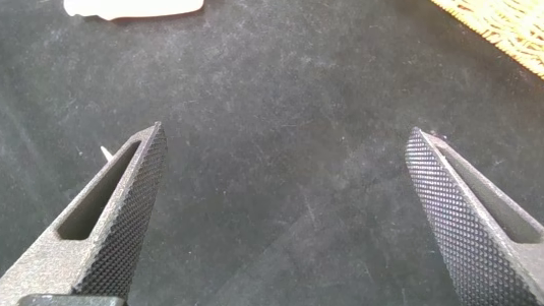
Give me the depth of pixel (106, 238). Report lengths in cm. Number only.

7.9

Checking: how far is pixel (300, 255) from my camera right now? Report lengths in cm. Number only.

22.8

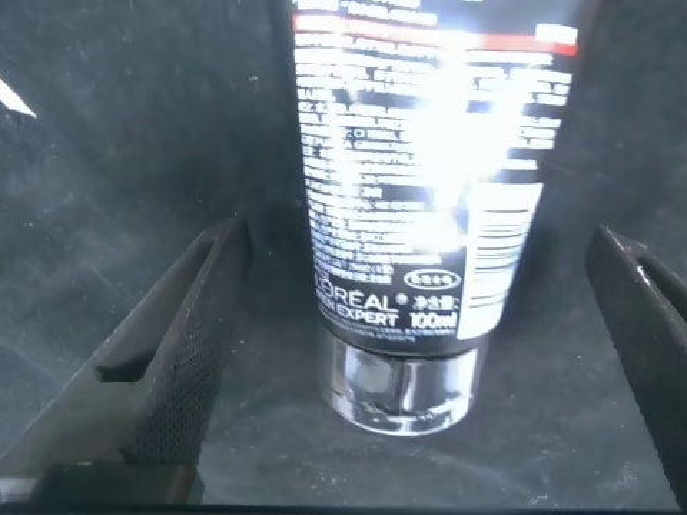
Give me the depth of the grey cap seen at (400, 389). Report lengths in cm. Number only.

11.3

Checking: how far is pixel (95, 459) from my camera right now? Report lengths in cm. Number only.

6.7

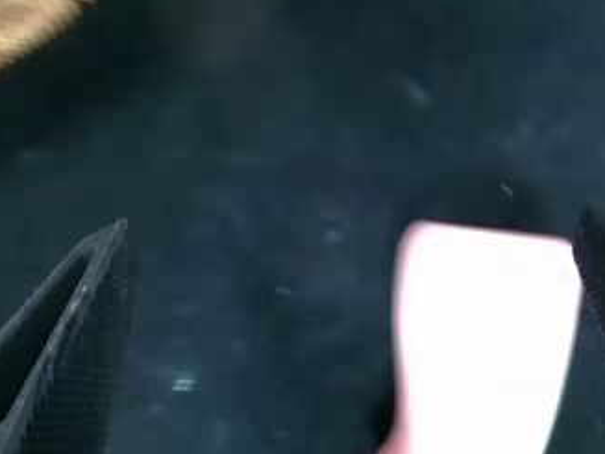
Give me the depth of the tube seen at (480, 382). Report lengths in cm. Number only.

16.9

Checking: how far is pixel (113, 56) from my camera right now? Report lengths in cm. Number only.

17.7

